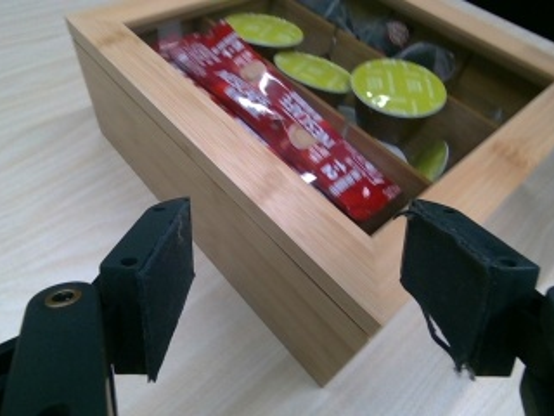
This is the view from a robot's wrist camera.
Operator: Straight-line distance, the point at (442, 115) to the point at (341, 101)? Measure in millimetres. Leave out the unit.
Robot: 63
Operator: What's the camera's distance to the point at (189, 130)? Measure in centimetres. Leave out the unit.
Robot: 16.3
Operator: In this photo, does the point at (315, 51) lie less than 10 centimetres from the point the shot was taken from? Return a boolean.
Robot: false
